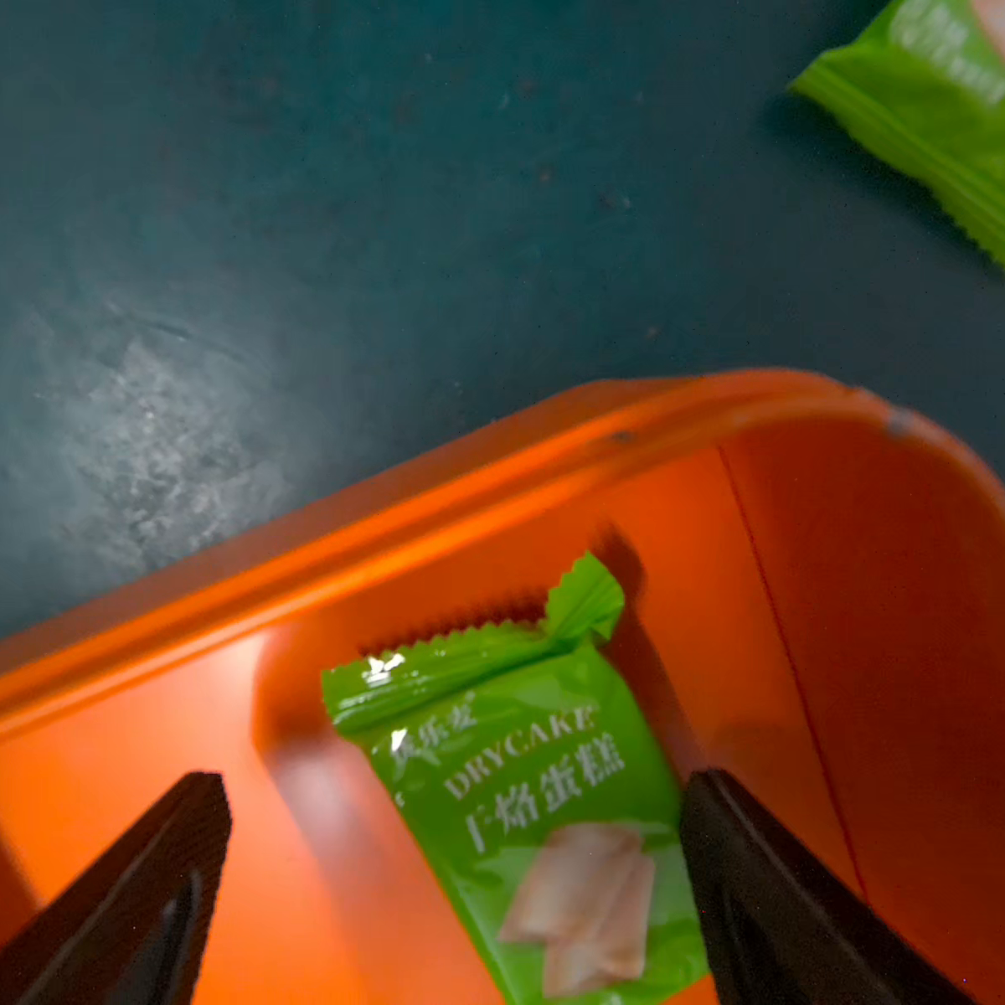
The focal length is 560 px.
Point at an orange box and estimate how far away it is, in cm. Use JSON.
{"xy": [751, 511], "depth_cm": 10.6}
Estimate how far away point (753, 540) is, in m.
0.109
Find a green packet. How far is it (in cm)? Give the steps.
Position in the image: (494, 720)
Opposite edges: (430, 865), (664, 759)
Apparent size = sqrt((664 - 430)**2 + (865 - 759)**2) = 257 px
Physical size ~ 4.4 cm
Distance from the camera = focal length * physical size / apparent size = 560 * 4.4 / 257 = 9.6 cm
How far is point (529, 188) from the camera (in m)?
0.103
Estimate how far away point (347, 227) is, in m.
0.104
